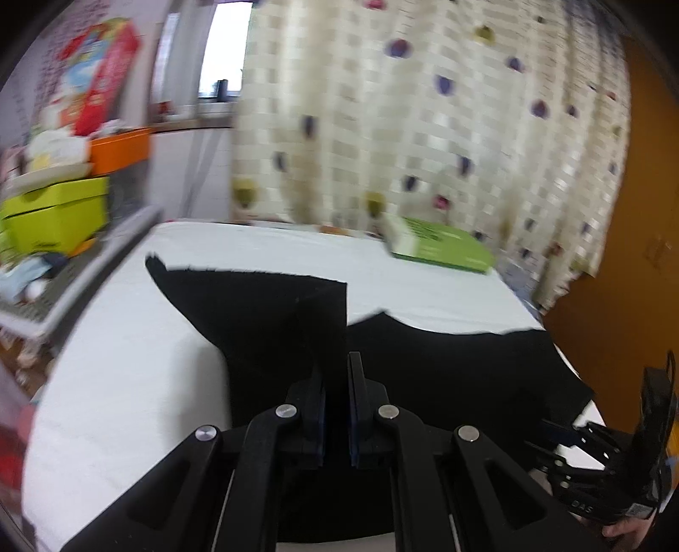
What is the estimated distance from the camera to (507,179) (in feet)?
1.893

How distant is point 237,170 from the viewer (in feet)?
1.498

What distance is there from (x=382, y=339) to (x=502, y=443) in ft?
0.591

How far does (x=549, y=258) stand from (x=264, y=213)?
3.204ft

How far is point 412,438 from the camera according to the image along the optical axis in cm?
6.1

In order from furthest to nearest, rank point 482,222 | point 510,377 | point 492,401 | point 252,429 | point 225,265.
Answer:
point 482,222 → point 225,265 → point 510,377 → point 492,401 → point 252,429

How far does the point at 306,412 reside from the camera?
76 mm

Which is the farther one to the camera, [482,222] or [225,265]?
[482,222]

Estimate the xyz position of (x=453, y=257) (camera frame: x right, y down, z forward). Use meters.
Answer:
(0.237, -0.070, 0.486)

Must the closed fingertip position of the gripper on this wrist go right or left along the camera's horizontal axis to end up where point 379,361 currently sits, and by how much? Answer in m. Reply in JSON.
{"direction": "right", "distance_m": 0.046}

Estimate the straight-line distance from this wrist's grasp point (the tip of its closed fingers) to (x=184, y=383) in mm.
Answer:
167

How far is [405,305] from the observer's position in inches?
14.58

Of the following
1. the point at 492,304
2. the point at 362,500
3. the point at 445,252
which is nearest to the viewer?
the point at 362,500

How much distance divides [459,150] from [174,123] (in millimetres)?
725

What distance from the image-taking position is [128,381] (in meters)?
0.183

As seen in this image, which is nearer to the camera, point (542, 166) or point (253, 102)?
point (253, 102)

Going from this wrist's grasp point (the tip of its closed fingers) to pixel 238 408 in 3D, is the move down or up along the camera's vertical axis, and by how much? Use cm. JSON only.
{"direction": "down", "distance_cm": 6.5}

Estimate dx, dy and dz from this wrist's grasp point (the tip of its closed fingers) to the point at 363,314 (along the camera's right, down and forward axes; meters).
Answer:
(0.036, -0.006, 0.205)

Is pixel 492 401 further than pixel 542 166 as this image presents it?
No

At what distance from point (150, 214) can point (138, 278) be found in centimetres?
33.2

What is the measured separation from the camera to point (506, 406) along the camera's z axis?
0.736ft

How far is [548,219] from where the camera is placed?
24.61 inches

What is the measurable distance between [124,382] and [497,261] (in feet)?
2.803

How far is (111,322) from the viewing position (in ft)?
0.745

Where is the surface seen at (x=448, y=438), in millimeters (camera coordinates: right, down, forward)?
(34, 44, 64)

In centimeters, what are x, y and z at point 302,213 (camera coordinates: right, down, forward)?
(-7.6, -18.1, 58.1)

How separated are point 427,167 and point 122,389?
2.256 ft
